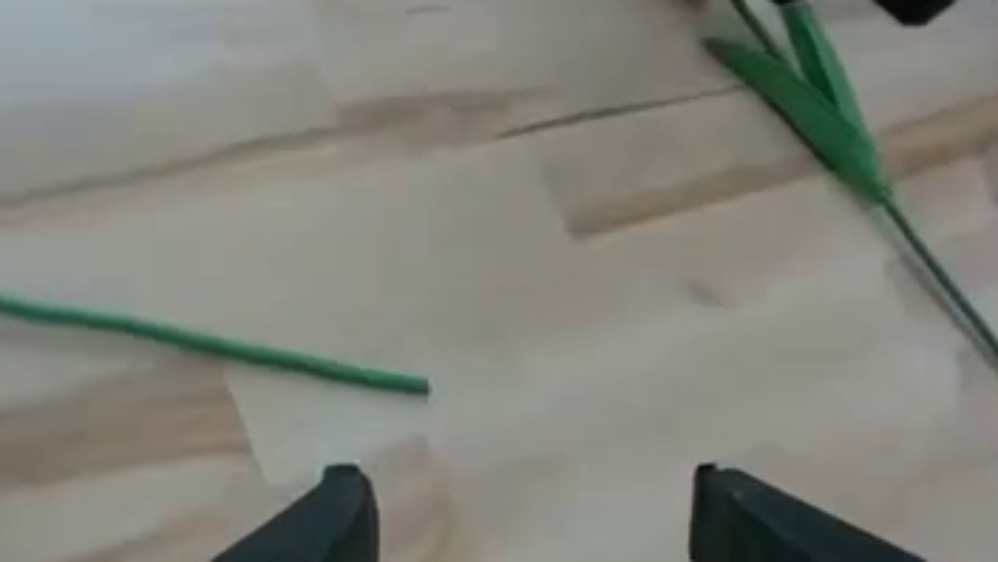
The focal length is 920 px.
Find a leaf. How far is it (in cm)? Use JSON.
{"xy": [826, 131], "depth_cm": 37.9}
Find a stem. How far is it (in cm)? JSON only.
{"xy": [971, 319], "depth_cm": 38.1}
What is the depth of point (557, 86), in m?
0.341
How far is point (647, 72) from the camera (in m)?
0.362
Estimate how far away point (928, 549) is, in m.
0.328
